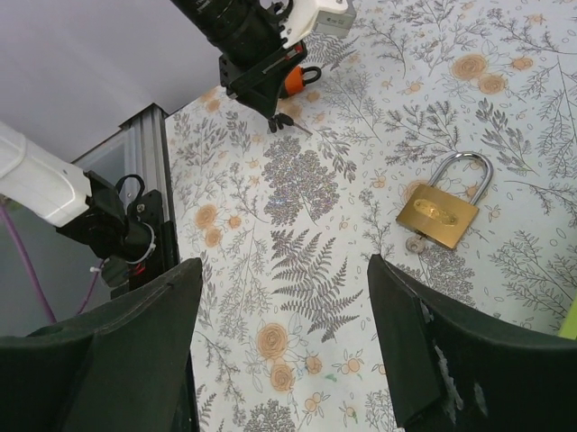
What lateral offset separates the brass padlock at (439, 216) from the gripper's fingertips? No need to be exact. 0.15 m to the right.
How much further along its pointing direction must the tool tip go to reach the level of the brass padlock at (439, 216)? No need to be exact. 0.15 m.
